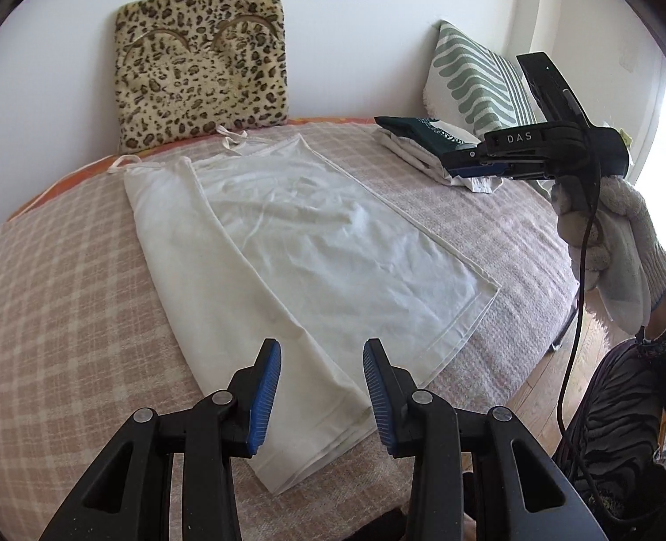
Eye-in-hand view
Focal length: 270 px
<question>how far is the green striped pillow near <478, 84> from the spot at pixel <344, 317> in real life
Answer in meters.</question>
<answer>0.836 m.</answer>
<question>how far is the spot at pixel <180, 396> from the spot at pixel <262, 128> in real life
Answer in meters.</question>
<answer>0.516 m.</answer>
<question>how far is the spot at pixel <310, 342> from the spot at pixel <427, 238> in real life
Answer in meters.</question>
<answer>0.186 m.</answer>
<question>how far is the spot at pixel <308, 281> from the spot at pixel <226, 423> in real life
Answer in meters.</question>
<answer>0.168 m.</answer>
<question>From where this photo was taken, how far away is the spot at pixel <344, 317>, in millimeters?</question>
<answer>211 mm.</answer>
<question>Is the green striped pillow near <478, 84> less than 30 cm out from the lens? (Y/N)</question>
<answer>N.</answer>
